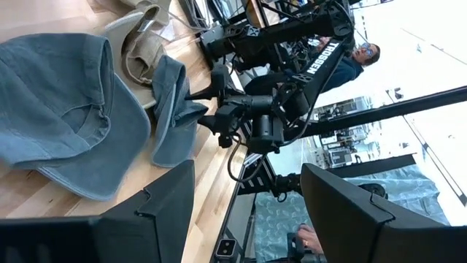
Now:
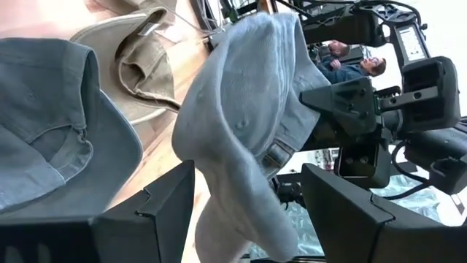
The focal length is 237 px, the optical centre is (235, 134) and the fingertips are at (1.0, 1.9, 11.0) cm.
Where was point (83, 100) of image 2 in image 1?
[101, 81]
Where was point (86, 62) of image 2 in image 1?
[102, 49]
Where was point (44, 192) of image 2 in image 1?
[76, 153]
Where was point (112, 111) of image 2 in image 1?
[124, 92]
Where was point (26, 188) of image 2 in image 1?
[63, 149]
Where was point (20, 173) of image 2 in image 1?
[56, 139]
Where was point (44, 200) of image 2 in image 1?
[76, 161]
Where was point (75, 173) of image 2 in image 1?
[97, 142]
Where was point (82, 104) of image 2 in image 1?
[101, 84]
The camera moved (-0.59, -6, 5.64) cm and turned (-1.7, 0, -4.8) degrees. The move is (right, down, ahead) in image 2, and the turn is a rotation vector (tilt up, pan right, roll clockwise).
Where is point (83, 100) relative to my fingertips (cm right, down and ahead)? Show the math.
In image 1: (101, 81)
Lens distortion: small
Corrected for the turn = (101, 81) rotated by (1.7, 0, 4.8) degrees = (105, 62)
Disparity in y = 62 − 100 = -38 px
Pixels from centre = 62 − 134 = -72 px
Depth = (focal length × move down − pixels from centre × move ahead) ÷ disparity = (237 × (-6) − (-72) × 5.64) ÷ (-38) = (-1422 − (-406.08)) ÷ (-38) = -1015.92 ÷ (-38) = 26.7 cm
Right of the camera = (x − centre x) × depth ÷ focal length = (83 − 235) × 26.7 ÷ 237 = -17.1 cm
Down from the camera = (y − centre y) × depth ÷ focal length = (100 − 134) × 26.7 ÷ 237 = -3.8 cm
Offset = (right, down, depth) − fingertips = (-17.1, -3.8, 26.7) − (1.0, 1.9, 11.0) = (-18.1, -5.7, 15.7) cm
Between the fingers? no
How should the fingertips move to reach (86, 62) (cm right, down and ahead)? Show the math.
In image 1: (102, 49)
Lens distortion: small
Corrected for the turn = (102, 49) rotated by (1.7, 0, 4.8) degrees = (108, 30)
Disparity in y = 30 − 62 = -32 px
Pixels from centre = 30 − 134 = -104 px
Depth = (focal length × move down − pixels from centre × move ahead) ÷ disparity = (237 × (-6) − (-104) × 5.64) ÷ (-32) = (-1422 − (-586.56)) ÷ (-32) = -835.44 ÷ (-32) = 26.1 cm
Right of the camera ≈ -16.6 cm
Down from the camera ≈ -7.9 cm
Offset = (right, down, depth) − fingertips = (-16.6, -7.9, 26.1) − (1.0, 1.9, 11.0) = (-17.6, -9.8, 15.1) cm
Between the fingers? no
